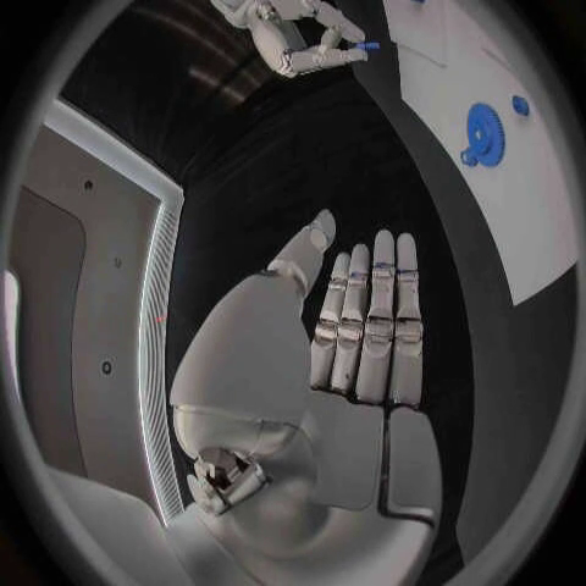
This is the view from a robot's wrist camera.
Is the spot at (266, 224) less than 1m away from where the picture was taken? Reply YES or NO.
Answer: YES
Between the spot at (405, 214) and the spot at (199, 286), which is at greater depth?
Answer: the spot at (199, 286)
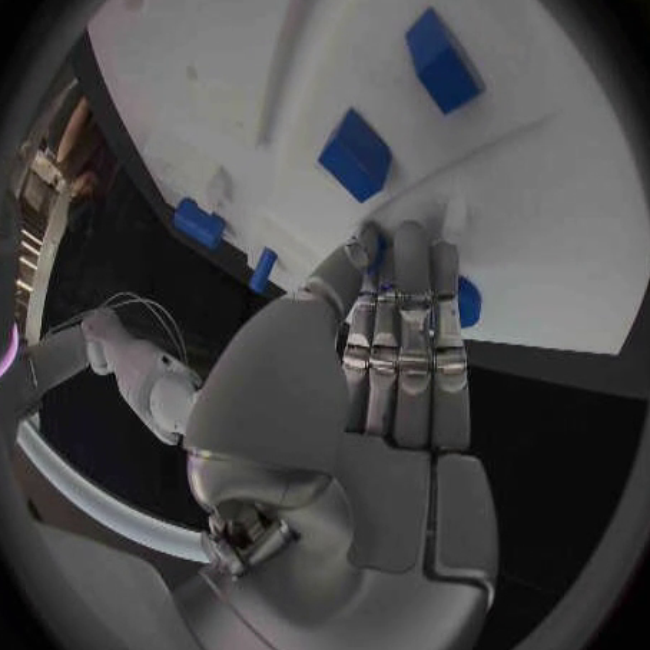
Is the spot at (487, 331) less than 0.077m away from where the picture was taken? Reply YES or NO.
Answer: NO
Between the spot at (338, 153) and the spot at (470, 282), which is at greater depth?
Answer: the spot at (470, 282)
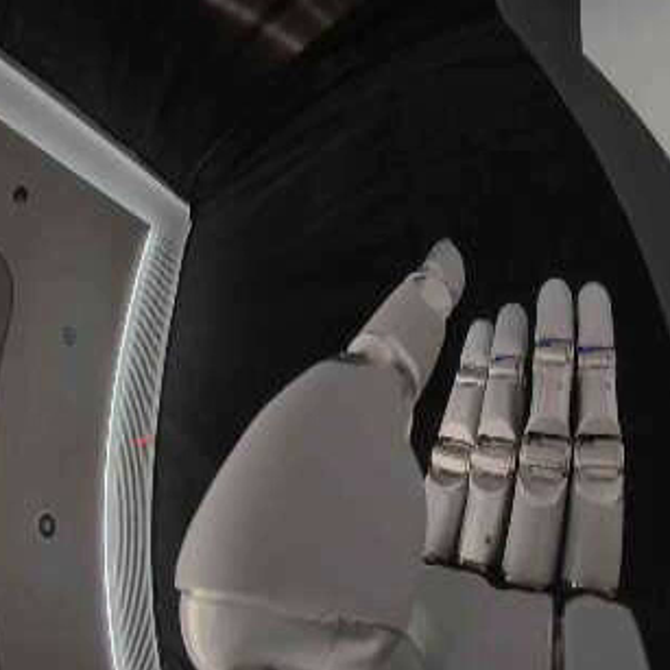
Is the spot at (542, 219) less than 1.4m away from where the picture was taken? Reply YES or NO.
Answer: YES
Between the spot at (241, 319) and the spot at (182, 276), which is at greater depth?
Answer: the spot at (182, 276)
